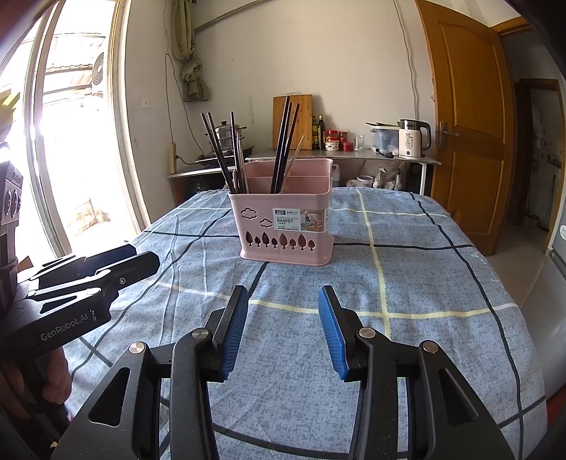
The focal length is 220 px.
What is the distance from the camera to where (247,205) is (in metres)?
0.307

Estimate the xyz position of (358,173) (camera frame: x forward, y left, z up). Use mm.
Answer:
(1566, -597, 496)

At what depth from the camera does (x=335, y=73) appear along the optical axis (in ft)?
4.112

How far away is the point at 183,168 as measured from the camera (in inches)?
58.81

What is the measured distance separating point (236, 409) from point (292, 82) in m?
1.817

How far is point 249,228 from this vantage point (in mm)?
328

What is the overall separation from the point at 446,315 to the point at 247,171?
1.203 feet

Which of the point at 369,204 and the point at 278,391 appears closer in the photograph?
the point at 278,391

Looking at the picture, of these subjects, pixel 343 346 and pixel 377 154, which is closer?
pixel 343 346

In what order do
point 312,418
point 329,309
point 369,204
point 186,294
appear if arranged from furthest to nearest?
point 369,204
point 186,294
point 312,418
point 329,309

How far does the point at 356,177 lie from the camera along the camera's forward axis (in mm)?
1567

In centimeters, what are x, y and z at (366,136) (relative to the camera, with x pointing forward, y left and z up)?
(142.5, -63.8, 75.8)

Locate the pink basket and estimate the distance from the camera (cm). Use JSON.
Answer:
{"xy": [283, 230], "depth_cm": 31.2}

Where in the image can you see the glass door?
(71, 141)

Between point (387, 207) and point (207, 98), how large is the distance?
1.772m

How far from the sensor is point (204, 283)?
0.300m

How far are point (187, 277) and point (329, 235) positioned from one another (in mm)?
231

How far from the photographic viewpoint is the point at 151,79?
1030 mm

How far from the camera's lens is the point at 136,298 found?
270 millimetres
